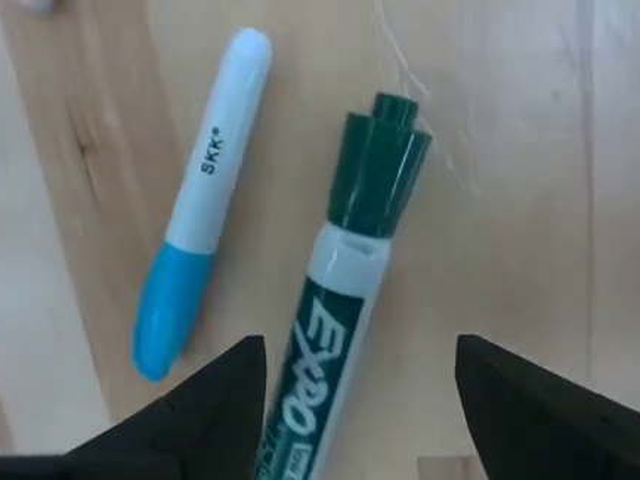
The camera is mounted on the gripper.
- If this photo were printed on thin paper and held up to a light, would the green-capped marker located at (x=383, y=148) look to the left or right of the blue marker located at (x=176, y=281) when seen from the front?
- Right.
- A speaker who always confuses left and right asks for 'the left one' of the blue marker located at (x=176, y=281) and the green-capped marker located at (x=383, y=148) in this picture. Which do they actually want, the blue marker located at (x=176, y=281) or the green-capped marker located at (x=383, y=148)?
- The green-capped marker.
